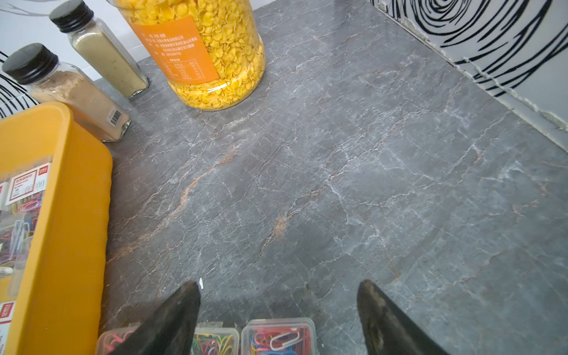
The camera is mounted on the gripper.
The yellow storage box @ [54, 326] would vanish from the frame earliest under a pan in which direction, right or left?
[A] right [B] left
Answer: [A]
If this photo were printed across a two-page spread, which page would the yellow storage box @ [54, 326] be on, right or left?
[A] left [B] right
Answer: [A]
